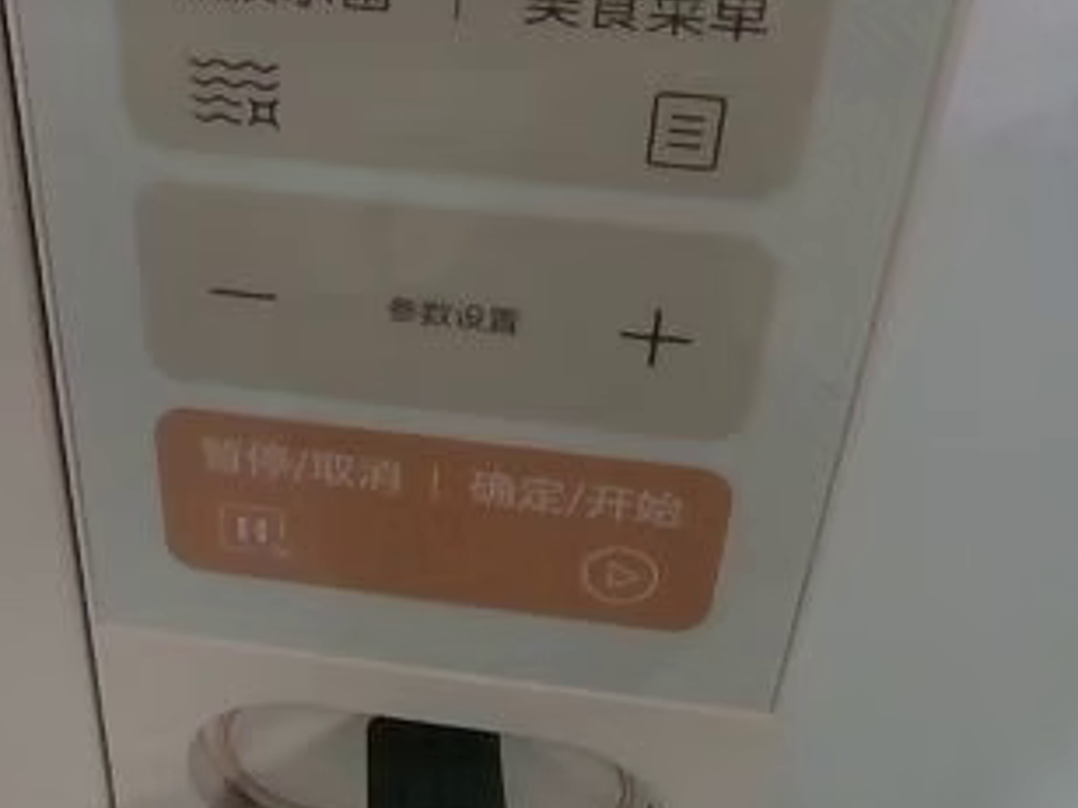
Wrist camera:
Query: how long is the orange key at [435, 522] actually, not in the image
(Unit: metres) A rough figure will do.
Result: 0.06 m
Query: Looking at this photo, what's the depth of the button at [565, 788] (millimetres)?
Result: 163 mm
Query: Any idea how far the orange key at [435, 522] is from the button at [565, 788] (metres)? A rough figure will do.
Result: 0.04 m
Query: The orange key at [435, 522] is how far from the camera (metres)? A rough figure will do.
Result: 0.14 m
